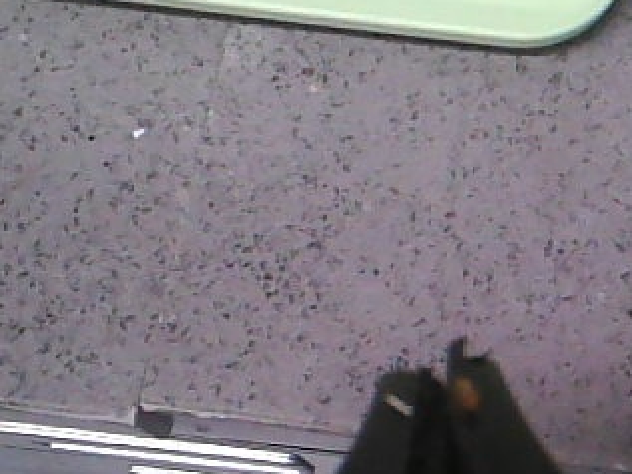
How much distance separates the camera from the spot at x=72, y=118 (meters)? about 0.319 meters
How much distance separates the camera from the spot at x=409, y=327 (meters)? about 0.283 meters
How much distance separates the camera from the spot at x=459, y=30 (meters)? about 0.302 meters
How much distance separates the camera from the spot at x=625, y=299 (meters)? about 0.277 meters
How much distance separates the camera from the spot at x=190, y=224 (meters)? about 0.302 meters
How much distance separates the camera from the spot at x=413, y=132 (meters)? about 0.302 meters
